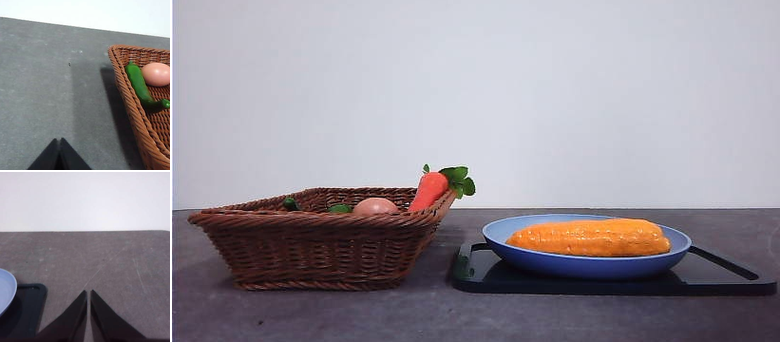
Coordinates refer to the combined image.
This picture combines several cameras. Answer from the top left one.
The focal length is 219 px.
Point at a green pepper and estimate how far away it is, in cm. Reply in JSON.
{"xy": [141, 85], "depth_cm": 35.5}
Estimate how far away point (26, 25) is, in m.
0.67
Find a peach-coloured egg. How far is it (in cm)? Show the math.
Position in the image: (157, 74)
Edge pixels: (158, 62), (158, 86)
Apparent size = 86 - 62 = 24 px
Real size ≈ 4.3 cm
Depth = focal length · real size / apparent size = 219 · 4.3 / 24 = 39.2 cm
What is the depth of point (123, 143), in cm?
29.5
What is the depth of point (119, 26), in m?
0.72
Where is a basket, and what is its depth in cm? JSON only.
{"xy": [157, 154], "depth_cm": 20.3}
